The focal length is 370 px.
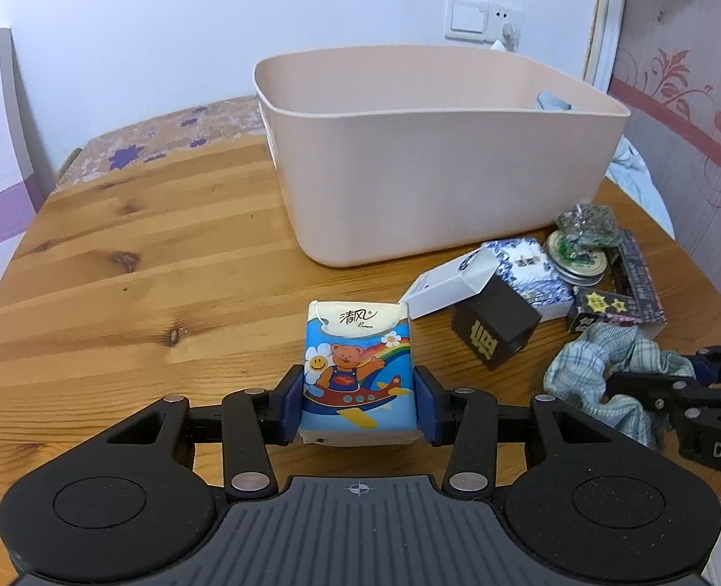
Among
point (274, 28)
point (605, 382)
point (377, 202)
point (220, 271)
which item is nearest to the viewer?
point (605, 382)

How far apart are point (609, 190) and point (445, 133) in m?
0.305

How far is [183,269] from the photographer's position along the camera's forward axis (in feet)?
0.866

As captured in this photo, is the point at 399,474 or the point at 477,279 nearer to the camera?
the point at 399,474

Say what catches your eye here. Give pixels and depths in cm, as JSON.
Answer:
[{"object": "bin", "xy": [436, 159], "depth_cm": 19.5}, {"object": "tissue pack", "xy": [359, 373], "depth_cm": 14.1}, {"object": "table", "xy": [138, 259], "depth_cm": 27.4}]

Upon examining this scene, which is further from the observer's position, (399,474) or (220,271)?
(220,271)

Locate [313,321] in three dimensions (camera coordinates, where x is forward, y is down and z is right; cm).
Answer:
(15.4, 1.2, -2.0)

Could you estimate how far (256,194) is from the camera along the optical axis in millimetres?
332

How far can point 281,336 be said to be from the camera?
22.4 cm

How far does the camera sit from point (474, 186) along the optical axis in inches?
8.63

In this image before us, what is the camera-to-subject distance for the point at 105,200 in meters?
0.343

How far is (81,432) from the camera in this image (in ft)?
0.557

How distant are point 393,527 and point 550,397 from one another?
0.066 m

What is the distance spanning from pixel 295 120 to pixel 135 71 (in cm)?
52.7

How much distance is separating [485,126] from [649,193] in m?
0.555

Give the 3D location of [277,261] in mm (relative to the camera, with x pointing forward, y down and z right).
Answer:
(269, -24, -61)

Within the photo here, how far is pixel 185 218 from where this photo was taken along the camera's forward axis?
1.015ft

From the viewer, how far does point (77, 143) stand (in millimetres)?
493
